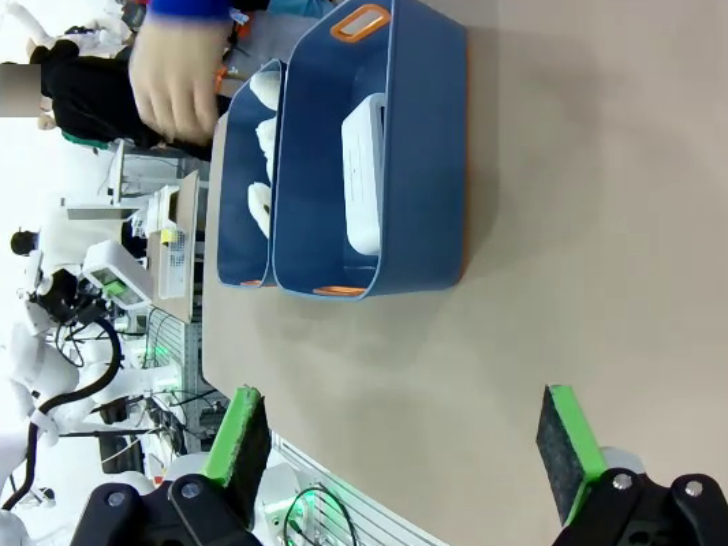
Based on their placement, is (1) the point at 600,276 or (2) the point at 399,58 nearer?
(1) the point at 600,276

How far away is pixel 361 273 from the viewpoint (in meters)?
0.538

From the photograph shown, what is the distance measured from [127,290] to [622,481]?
33.43 inches

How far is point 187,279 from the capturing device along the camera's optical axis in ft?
6.111

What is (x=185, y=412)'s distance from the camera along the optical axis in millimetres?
1861

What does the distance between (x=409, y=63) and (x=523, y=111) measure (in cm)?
9.9

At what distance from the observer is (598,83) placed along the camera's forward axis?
1.008 feet

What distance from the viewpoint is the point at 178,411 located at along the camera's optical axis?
1.911 metres

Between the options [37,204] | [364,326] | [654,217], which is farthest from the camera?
[37,204]

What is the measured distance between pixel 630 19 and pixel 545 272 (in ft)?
0.649

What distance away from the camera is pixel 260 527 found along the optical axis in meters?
0.923

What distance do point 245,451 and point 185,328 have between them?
1965 mm

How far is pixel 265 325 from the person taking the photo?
78.1cm

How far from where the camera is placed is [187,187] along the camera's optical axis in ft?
6.362

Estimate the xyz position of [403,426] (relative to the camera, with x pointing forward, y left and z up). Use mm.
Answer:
(482, -39, -155)

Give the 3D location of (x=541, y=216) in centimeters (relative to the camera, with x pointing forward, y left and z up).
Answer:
(35.3, -13.2, 4.2)

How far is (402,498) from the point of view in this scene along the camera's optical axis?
47.7cm

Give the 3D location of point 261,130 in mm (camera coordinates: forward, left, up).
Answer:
(592, 129, 177)

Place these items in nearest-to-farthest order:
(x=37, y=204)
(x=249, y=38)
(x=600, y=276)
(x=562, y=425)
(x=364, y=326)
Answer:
(x=562, y=425), (x=600, y=276), (x=364, y=326), (x=249, y=38), (x=37, y=204)

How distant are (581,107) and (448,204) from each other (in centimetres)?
13.4

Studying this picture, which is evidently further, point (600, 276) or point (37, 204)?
point (37, 204)

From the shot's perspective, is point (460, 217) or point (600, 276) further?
point (460, 217)

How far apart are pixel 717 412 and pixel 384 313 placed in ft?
1.120
